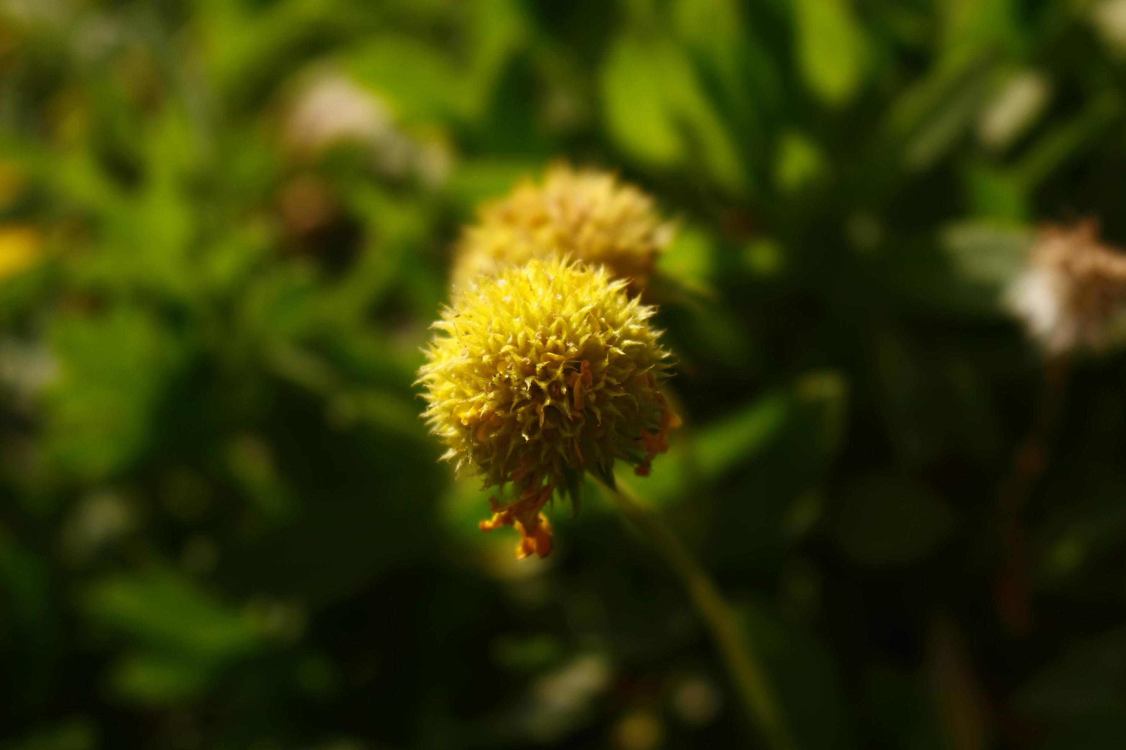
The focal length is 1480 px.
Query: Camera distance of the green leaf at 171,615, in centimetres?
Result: 20.0 centimetres
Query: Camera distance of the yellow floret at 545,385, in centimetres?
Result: 13.0 centimetres
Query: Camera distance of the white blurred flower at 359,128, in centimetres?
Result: 25.4 centimetres
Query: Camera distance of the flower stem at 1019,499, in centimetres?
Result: 18.4 centimetres
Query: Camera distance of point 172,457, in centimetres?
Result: 21.3 centimetres
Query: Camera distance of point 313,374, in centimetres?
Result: 19.8 centimetres
